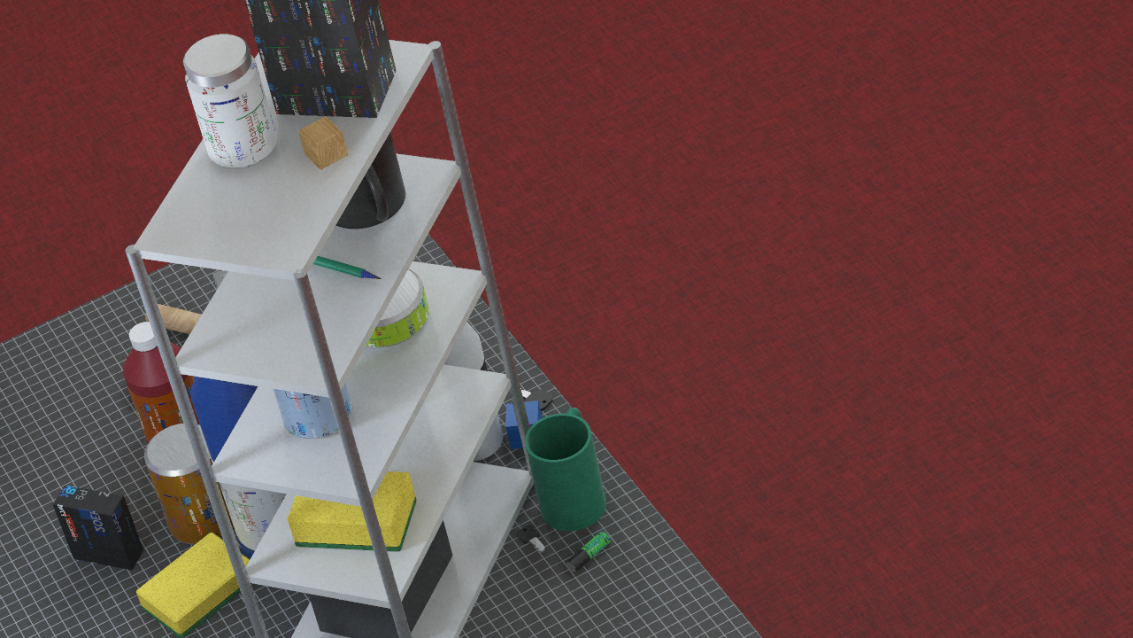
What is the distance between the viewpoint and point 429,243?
353.9 centimetres

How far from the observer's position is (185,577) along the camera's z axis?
10.457ft

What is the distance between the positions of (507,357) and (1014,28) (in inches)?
70.70

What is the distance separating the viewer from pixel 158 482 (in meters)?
3.201

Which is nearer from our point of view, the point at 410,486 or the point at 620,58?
the point at 410,486

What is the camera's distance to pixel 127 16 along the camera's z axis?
5067 millimetres

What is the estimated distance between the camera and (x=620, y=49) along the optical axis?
481.2 centimetres

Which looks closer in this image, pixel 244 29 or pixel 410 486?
pixel 410 486

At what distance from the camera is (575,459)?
3126mm

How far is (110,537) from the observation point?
10.554ft

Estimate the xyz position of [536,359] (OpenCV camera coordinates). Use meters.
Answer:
(-0.041, 0.055, 4.351)

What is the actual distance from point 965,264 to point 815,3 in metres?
0.636

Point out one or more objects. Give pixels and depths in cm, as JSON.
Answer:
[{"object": "jar", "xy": [229, 101], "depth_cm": 272.2}, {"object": "can", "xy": [181, 486], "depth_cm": 319.2}]

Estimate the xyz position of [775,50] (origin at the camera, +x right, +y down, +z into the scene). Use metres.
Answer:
(0.313, -0.400, 4.751)

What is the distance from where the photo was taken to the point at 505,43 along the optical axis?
486.5 cm

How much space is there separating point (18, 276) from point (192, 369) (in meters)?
1.898

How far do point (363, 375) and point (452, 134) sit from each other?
243 millimetres

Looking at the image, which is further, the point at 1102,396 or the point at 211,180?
the point at 1102,396
